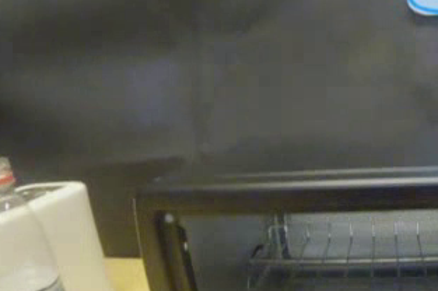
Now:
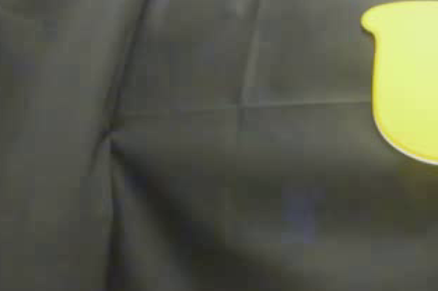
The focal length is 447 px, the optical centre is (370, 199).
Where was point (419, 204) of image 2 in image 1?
[164, 24]
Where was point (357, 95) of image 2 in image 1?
out of view
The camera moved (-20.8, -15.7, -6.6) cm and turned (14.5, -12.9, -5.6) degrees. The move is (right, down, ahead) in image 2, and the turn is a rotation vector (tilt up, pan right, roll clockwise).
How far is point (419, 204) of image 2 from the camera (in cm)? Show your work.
Match in image 1: (164, 24)
Lens distortion: too large to triangulate
Depth by eye ≈ 69.6 cm
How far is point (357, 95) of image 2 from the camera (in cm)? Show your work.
Match in image 1: out of view, so can't triangulate
Depth by eye ≈ 72.8 cm
